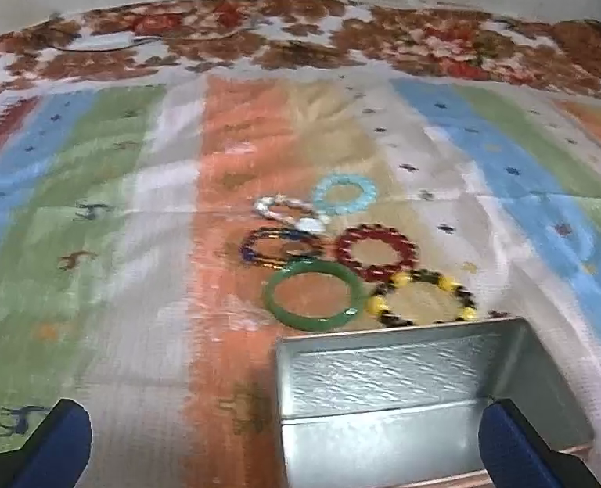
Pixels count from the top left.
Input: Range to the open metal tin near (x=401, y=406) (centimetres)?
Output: roughly 26.7cm
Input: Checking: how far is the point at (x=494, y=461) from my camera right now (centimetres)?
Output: roughly 9.8cm
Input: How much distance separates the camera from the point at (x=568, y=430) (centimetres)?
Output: roughly 18.8cm
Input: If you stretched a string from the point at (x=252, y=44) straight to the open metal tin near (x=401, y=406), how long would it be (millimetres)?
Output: roughly 821mm
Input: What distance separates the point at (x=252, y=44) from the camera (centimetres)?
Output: roughly 90.4cm
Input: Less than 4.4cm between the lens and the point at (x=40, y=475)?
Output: no
